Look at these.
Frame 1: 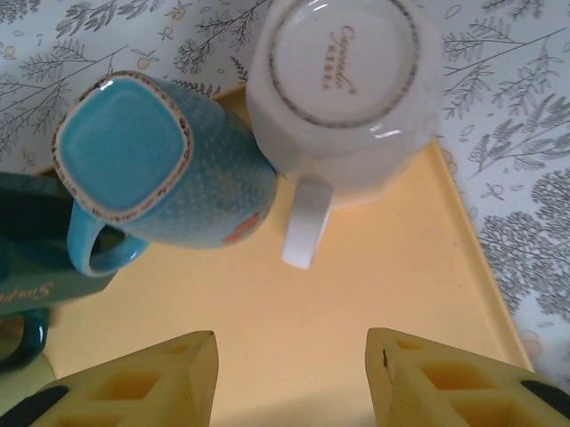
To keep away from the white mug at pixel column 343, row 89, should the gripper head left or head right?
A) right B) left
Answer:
B)
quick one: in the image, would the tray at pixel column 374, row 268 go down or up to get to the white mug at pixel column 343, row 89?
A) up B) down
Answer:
A)
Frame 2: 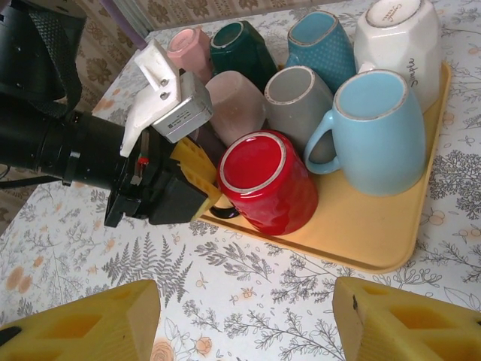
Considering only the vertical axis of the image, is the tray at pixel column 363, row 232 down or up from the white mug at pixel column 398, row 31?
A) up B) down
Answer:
B)
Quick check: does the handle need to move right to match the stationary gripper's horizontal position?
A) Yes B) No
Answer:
B)
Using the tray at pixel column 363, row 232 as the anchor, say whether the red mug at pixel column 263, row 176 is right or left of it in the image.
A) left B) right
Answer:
A)
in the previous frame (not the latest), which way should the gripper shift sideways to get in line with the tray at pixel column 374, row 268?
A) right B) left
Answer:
A)
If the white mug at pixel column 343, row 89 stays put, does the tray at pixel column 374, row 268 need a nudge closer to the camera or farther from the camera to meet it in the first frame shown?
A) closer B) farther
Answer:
A)
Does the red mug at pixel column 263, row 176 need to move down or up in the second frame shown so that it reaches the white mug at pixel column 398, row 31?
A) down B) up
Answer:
B)
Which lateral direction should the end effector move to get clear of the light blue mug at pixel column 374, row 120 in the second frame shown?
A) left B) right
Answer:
A)
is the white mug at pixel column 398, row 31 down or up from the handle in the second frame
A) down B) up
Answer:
B)
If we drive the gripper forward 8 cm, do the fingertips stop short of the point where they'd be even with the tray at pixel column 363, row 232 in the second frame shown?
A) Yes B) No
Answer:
A)
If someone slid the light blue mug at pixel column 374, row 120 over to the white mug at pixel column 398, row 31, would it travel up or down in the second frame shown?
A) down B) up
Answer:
B)
